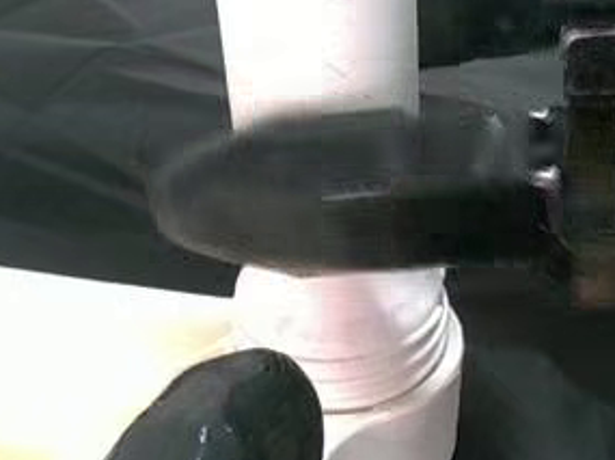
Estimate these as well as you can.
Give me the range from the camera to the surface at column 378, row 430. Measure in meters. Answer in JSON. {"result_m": 0.187}
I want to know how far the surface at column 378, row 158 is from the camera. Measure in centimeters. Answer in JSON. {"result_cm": 13.8}
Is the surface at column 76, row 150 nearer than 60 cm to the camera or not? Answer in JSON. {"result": true}
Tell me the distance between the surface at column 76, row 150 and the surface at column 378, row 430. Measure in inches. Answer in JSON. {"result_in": 6.7}
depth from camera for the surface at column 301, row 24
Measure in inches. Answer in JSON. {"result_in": 5.8}
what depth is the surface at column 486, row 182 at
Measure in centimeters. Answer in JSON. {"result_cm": 13.5}
